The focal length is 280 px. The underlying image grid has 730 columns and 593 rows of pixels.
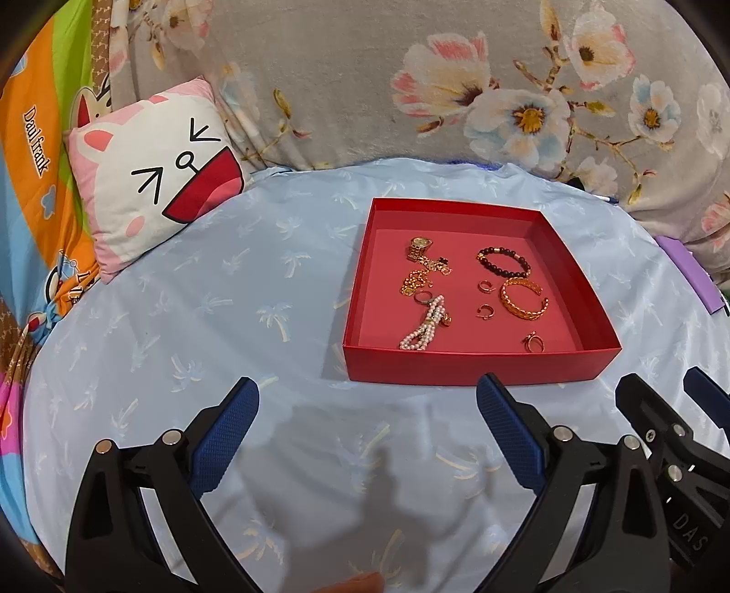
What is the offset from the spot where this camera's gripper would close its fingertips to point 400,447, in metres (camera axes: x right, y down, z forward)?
(0.026, 0.075, 0.051)

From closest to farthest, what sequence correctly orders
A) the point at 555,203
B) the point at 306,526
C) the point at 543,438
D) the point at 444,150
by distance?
1. the point at 543,438
2. the point at 306,526
3. the point at 555,203
4. the point at 444,150

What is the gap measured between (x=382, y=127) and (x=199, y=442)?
1.841 feet

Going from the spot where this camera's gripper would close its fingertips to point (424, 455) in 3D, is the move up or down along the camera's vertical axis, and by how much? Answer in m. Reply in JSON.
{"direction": "down", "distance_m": 0.079}

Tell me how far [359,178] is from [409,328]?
13.14 inches

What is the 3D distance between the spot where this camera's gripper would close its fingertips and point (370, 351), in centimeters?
5.8

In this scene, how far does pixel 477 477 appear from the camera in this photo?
15.8 centimetres

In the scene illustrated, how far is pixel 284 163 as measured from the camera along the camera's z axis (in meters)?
0.561

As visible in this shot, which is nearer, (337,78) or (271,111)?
(337,78)

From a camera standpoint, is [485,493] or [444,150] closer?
[485,493]

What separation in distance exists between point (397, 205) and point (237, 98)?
44.3cm

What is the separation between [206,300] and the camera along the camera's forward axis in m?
0.298

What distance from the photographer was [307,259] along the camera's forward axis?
346mm

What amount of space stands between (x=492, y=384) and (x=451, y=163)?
53.5 cm

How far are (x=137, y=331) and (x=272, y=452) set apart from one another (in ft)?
0.797

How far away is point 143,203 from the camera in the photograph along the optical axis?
0.348 meters

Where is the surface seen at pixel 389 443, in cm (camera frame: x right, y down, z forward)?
(1.8, 10.7, 18.4)

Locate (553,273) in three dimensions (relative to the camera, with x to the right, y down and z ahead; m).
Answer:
(0.238, -0.029, 0.297)

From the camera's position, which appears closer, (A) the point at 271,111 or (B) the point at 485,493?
(B) the point at 485,493

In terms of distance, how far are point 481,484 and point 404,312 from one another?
6.88 inches

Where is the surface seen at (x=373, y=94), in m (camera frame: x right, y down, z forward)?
(0.015, -0.370, 0.418)

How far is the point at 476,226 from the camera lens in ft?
1.201

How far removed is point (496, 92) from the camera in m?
0.362

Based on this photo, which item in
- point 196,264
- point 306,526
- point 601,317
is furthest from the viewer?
point 196,264

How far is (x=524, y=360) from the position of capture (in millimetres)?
179

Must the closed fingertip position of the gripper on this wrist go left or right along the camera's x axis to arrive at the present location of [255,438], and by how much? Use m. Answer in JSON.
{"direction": "left", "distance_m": 0.085}

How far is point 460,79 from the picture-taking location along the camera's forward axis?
361 mm
